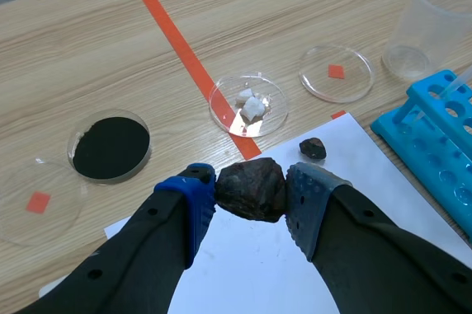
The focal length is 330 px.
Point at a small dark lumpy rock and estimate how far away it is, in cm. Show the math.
Position in the image: (250, 188)
Opposite edges: (215, 189), (285, 189)
Size in the image = 285 - 215 = 70 px
True size ≈ 3.0 cm
Distance from the camera = focal length × true size / size in the image = 330 × 3.0 / 70 = 14.1 cm
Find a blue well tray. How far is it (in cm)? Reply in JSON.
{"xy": [441, 145], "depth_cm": 33.9}
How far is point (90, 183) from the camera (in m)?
0.333
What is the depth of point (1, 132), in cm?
36.1
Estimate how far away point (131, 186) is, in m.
0.332
